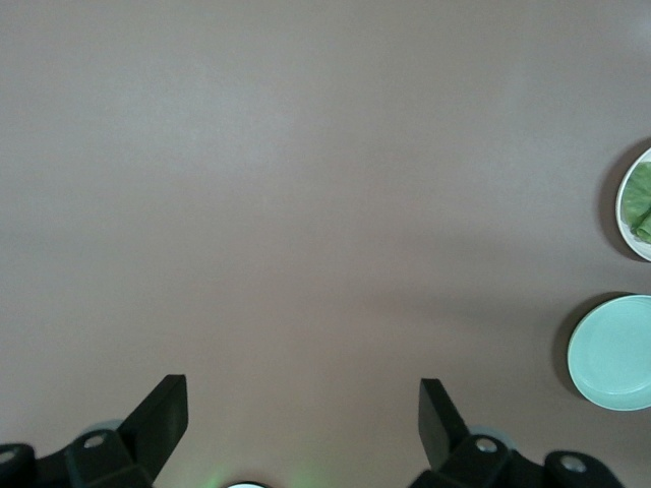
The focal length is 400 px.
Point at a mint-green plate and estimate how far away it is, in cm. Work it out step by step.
Pixel: (608, 353)
Edge pixels: (609, 301), (609, 408)
Size in the image = 408 − 301 = 107 px
Physical size ≈ 18.1 cm
Depth = focal length × physical size ÷ size in the image = 400 × 18.1 ÷ 107 = 67.7 cm
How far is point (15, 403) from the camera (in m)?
0.69
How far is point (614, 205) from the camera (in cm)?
60.1
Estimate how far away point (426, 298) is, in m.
0.64
